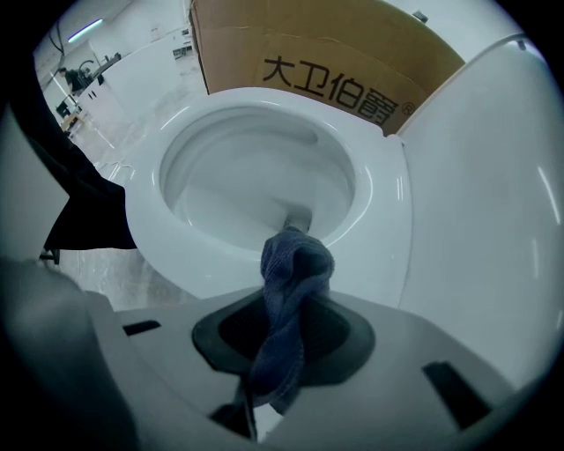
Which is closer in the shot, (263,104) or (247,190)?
(263,104)

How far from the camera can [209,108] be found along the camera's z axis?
18.8 centimetres

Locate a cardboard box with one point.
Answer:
(308, 62)

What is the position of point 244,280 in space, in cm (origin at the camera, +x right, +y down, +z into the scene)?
(-4.5, 6.3, 13.6)

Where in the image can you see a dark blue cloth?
(296, 265)

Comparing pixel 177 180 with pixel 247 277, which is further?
pixel 177 180

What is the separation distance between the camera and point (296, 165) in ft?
1.047

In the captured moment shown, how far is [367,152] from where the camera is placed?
0.188 m

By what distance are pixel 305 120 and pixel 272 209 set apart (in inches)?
8.81

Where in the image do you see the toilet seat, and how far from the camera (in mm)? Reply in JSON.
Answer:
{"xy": [380, 201], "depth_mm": 170}

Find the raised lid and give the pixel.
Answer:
(493, 229)

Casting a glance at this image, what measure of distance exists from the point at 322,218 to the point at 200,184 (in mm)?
294

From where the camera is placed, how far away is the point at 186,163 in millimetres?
220

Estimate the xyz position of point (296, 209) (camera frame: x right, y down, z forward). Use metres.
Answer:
(0.031, -0.039, 0.370)

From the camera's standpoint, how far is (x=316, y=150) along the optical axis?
0.288m

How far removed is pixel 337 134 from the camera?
0.651 feet

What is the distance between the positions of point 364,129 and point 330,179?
135 mm

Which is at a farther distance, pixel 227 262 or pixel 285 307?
pixel 227 262

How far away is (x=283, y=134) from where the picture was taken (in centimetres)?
27.5

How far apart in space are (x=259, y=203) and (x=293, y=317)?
28.5cm

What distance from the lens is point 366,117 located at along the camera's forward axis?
0.885 ft
